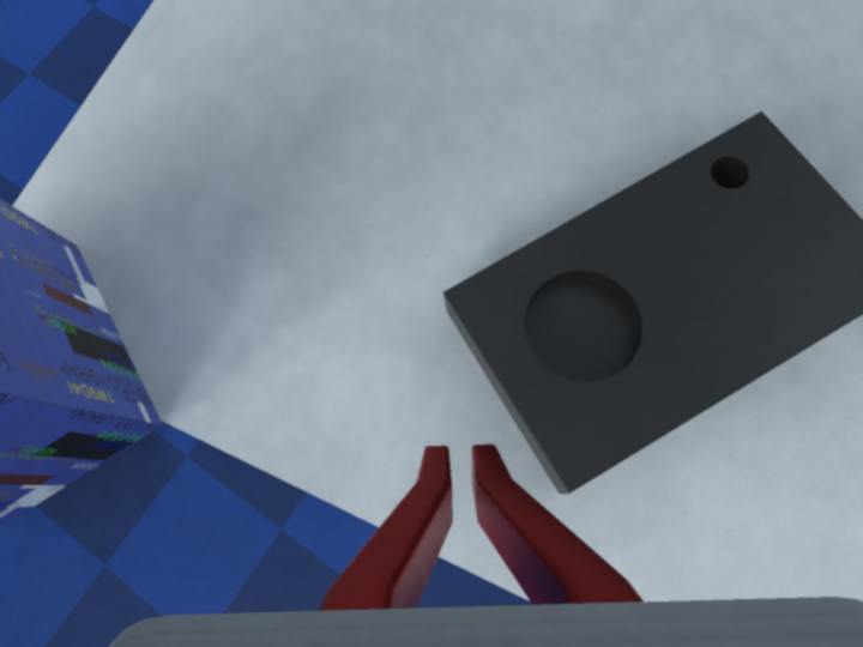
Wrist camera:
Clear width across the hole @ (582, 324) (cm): 3.9
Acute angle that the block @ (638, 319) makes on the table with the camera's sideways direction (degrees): 30
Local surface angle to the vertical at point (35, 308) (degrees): 0
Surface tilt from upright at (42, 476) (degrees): 0
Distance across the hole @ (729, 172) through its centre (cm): 1.3
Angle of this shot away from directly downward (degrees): 17
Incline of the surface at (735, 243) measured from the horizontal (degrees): 0
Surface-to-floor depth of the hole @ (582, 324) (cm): 0.8
